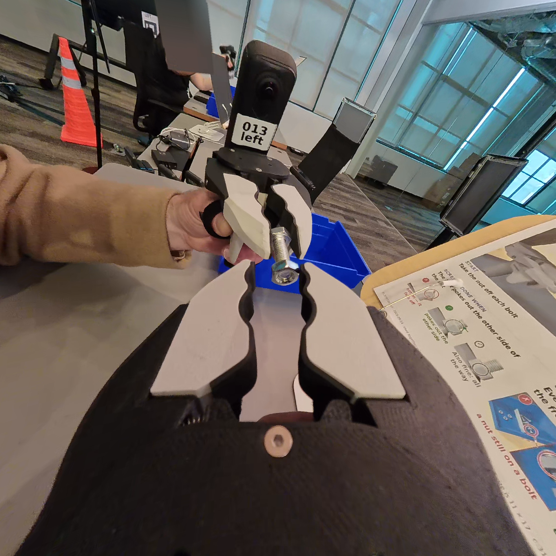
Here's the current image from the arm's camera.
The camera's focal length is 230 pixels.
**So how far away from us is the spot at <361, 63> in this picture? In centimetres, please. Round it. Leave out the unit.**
418

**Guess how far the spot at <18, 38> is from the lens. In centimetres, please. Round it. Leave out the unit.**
328

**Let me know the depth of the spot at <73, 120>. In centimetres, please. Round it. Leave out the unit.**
202

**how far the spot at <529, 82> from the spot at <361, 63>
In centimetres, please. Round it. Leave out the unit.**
335

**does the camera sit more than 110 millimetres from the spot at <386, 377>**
no

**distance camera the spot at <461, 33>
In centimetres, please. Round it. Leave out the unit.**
395

